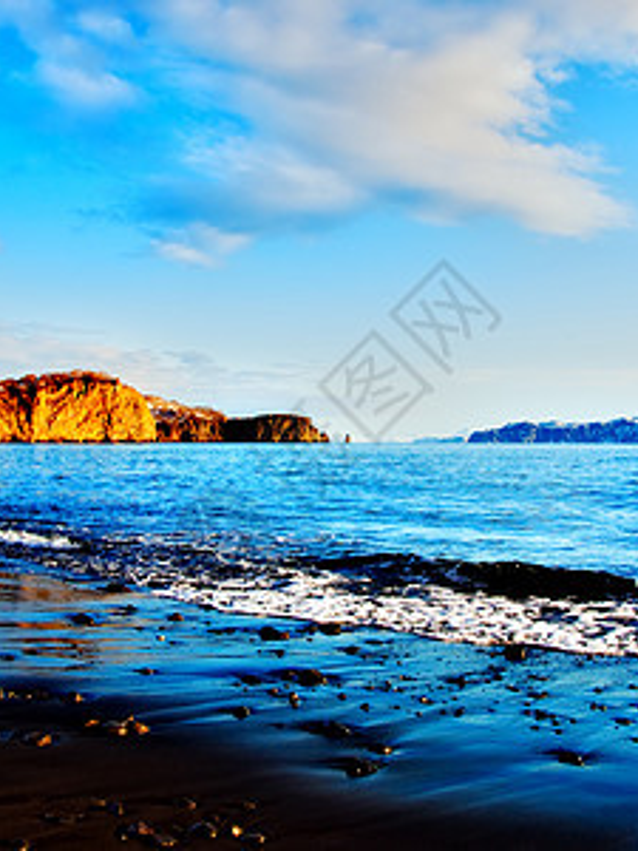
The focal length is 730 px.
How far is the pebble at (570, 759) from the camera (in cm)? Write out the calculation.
Edge pixels: (548, 752), (587, 762)
Real size ≈ 31.9 cm
Apparent size = √((587 − 548)² + (762 − 752)²) = 40 px
Depth = focal length × real size / apparent size = 730 × 31.9 / 40 = 582.2 cm
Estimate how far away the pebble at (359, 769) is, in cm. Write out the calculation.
Edge pixels: (337, 766), (382, 766)
Real size ≈ 33.9 cm
Apparent size = 382 − 337 = 45 px
Depth = focal length × real size / apparent size = 730 × 33.9 / 45 = 549.9 cm
